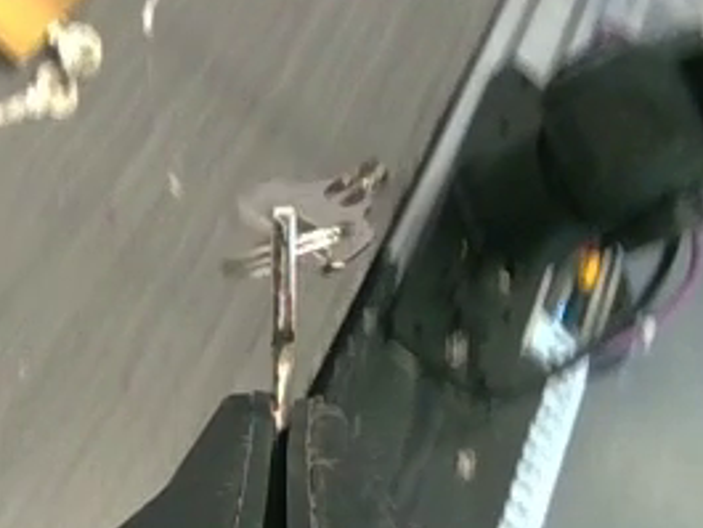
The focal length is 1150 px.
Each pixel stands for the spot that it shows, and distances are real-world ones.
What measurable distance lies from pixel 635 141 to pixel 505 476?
170mm

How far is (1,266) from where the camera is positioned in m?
0.440

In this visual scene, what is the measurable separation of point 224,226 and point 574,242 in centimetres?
16.6

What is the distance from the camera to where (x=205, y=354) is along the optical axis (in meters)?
0.479

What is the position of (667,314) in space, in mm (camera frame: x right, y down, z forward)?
(178, 29, 658)

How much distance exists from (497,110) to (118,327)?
0.845 ft

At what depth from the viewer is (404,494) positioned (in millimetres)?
507

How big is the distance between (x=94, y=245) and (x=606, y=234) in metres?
0.221

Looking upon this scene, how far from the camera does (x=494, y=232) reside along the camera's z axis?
0.561 metres

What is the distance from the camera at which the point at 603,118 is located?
1.587 feet

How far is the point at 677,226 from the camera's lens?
19.33 inches

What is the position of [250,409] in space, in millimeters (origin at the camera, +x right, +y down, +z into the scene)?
(-11, 16, 129)

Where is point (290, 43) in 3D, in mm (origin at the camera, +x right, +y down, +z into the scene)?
(-31, -109, 567)

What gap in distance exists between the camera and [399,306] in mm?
536

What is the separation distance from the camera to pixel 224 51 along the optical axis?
541mm

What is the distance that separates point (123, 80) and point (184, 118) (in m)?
0.032

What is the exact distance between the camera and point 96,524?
427 mm

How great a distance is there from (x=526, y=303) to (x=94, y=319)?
0.751ft
